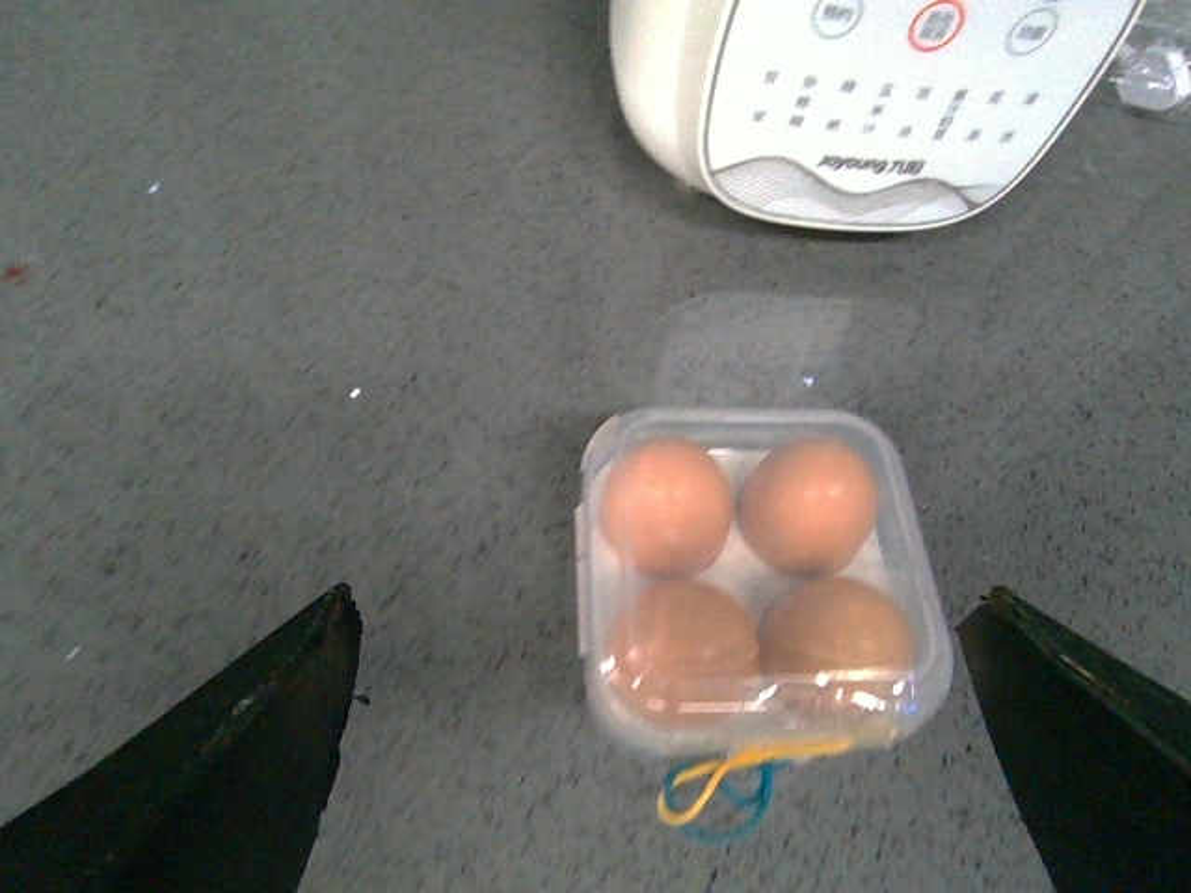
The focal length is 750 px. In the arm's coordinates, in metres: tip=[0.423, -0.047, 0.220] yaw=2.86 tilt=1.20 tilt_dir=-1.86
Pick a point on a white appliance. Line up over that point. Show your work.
White appliance: at (886, 116)
Spot straight below the gripper: (594, 848)
Gap right in the picture: about 0.107 m
Gap up in the picture: about 0.244 m
Picture right, in the arm's axes = (cos(yaw), sin(yaw)) = (cos(2.86), sin(2.86)) = (-0.961, 0.278)
Picture up, in the arm's axes = (-sin(yaw), cos(yaw)) = (-0.278, -0.961)
Move = gap right * picture right + gap up * picture up = 0.107 * (-0.961, 0.278) + 0.244 * (-0.278, -0.961) = (-0.171, -0.205) m
Goal = tip + move = (0.423, -0.047) + (-0.171, -0.205) = (0.252, -0.252) m
Distance to move = sqrt((-0.171)^2 + (-0.205)^2) = 0.267 m
Lined up already (within 0.02 m)? 0.267 >= 0.02, so no
